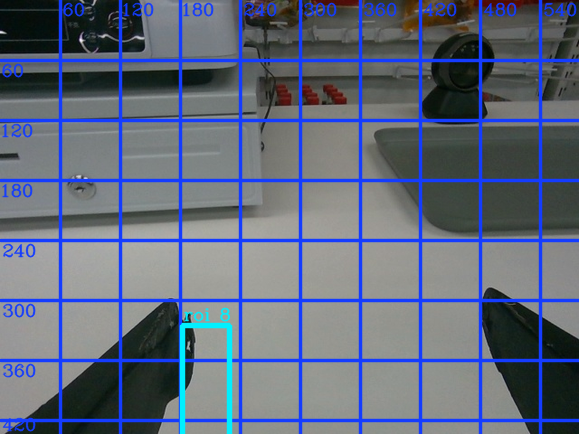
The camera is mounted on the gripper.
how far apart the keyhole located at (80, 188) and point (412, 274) 27.1 cm
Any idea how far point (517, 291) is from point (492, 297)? 18.7 cm
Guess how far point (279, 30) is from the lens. 111.5 cm
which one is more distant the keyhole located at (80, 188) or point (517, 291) The keyhole located at (80, 188)
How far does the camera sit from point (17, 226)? 31.5 cm
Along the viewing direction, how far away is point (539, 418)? 8.1 cm
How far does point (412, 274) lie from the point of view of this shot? 26.7 cm
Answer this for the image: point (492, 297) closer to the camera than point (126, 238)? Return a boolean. True
